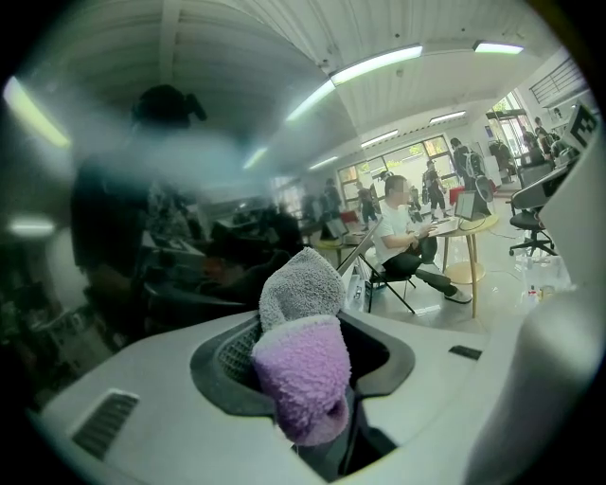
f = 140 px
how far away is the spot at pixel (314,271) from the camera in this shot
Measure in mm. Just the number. 108
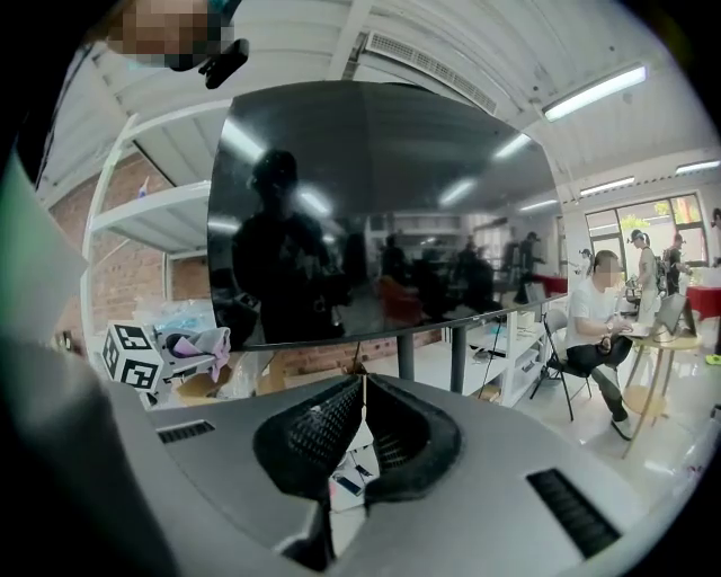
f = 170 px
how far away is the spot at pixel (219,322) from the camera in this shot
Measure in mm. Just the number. 316
